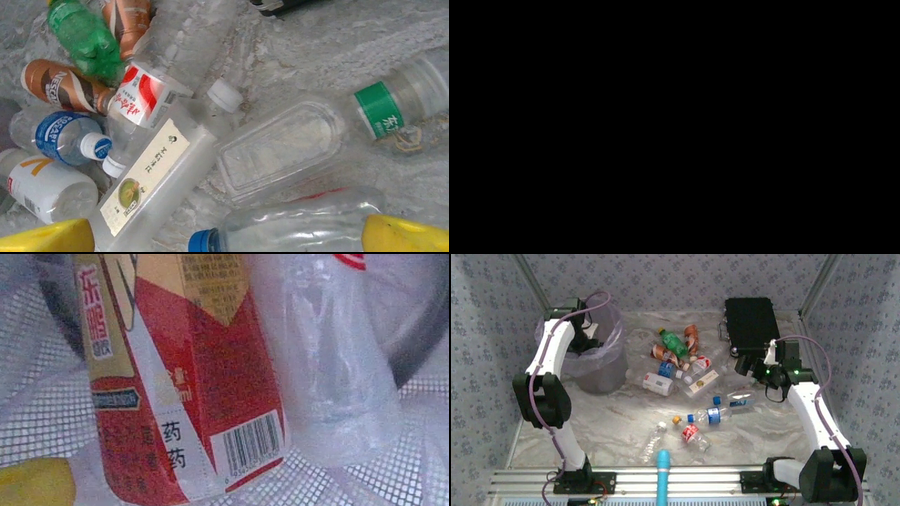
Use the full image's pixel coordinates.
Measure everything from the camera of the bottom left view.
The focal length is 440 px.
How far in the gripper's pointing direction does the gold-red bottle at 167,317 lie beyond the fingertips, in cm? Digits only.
6.6
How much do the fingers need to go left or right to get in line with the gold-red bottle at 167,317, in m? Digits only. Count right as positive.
-0.034
